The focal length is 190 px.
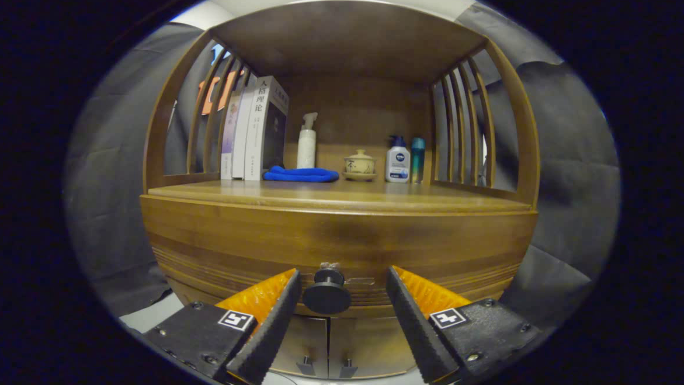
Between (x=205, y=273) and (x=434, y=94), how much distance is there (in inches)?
27.04

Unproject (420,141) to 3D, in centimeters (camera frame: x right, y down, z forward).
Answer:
(21.3, -16.1, 46.2)

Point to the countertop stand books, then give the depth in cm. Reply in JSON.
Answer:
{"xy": [254, 129], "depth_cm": 34.5}

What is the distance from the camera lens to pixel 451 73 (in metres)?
0.319

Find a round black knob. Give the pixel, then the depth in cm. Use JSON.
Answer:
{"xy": [327, 294], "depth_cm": 11.1}

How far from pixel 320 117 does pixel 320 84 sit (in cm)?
13.4

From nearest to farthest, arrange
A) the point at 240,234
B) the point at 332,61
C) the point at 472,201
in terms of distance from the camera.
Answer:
the point at 240,234 < the point at 472,201 < the point at 332,61

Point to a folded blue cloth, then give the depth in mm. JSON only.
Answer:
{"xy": [301, 174], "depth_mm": 371}

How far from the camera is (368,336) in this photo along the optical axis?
15.5 cm

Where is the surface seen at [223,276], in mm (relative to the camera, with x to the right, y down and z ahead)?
(-132, 105, 156)

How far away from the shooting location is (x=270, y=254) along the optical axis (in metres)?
0.154

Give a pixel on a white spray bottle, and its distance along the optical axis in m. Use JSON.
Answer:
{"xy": [306, 142], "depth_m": 0.466}

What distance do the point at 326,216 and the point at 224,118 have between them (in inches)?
15.21

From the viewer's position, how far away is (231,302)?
0.255 ft

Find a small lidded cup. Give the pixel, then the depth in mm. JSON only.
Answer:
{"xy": [360, 163], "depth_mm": 431}

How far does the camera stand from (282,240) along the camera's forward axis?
153mm

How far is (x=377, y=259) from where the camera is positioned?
15.4 centimetres

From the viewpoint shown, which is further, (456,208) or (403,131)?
(403,131)

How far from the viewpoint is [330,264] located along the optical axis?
0.154 m

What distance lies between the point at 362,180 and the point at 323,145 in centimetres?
16.7

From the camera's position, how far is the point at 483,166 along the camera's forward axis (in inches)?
11.45

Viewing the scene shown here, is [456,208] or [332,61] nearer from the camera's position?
[456,208]
